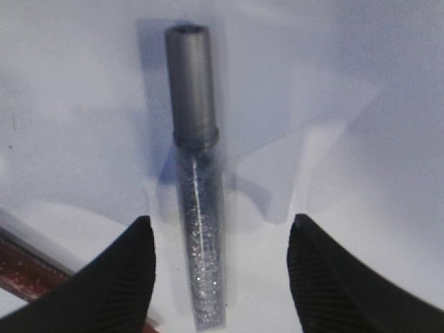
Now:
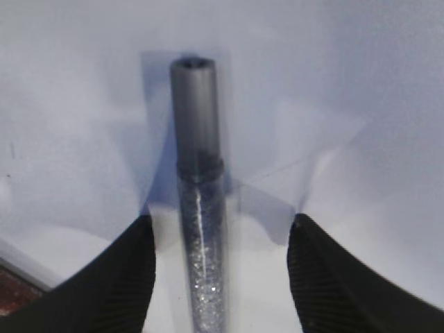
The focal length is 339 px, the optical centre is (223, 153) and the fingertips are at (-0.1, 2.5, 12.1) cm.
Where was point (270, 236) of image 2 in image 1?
[268, 213]
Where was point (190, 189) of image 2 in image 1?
[186, 157]
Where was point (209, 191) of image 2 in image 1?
[205, 159]
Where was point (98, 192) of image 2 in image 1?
[97, 163]
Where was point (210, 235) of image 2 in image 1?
[206, 203]
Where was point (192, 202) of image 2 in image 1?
[188, 169]
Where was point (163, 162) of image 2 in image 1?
[160, 131]
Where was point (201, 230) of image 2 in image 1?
[197, 197]
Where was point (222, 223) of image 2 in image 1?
[218, 191]
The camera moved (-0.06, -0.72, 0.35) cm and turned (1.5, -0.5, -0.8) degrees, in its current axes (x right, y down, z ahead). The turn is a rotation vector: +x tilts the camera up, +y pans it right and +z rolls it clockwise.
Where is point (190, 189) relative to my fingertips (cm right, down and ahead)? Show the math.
Match in image 1: (186, 157)
Lens distortion: small
Corrected for the turn = (186, 157) rotated by (-1.5, 0.5, 0.8) degrees = (189, 165)
Parallax in y = 165 - 189 = -24 px
Pixels from centre = 165 - 153 = 12 px
Depth = (focal length · move down - pixels from centre · move ahead) / parallax = (339 · (-0.72) - 12 · 0.35) / (-24) = (-244.08 - 4.2) / (-24) = -248.28 / (-24) = 10.3 cm
Right of the camera = (x - centre x) · depth / focal length = (190 - 223) · 10.3 / 339 = -1.0 cm
Down from the camera = (y - centre y) · depth / focal length = (189 - 153) · 10.3 / 339 = 1.1 cm
From the fingertips = (right, down, depth) - fingertips = (-1.0, 1.1, 10.3) - (-0.1, 2.5, 12.1) = (-0.9, -1.4, -1.8) cm
Would closing now pinch that exact spot? no
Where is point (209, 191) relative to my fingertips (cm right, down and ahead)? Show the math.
Match in image 1: (205, 159)
Lens distortion: small
Corrected for the turn = (205, 159) rotated by (-1.5, 0.5, 0.8) degrees = (208, 168)
Parallax in y = 168 - 191 = -23 px
Pixels from centre = 168 - 153 = 15 px
Depth = (focal length · move down - pixels from centre · move ahead) / parallax = (339 · (-0.72) - 15 · 0.35) / (-23) = (-244.08 - 5.25) / (-23) = -249.33 / (-23) = 10.8 cm
Right of the camera = (x - centre x) · depth / focal length = (209 - 223) · 10.8 / 339 = -0.4 cm
Down from the camera = (y - centre y) · depth / focal length = (191 - 153) · 10.8 / 339 = 1.2 cm
From the fingertips = (right, down, depth) - fingertips = (-0.4, 1.2, 10.8) - (-0.1, 2.5, 12.1) = (-0.3, -1.3, -1.3) cm
Would closing now pinch that exact spot? maybe
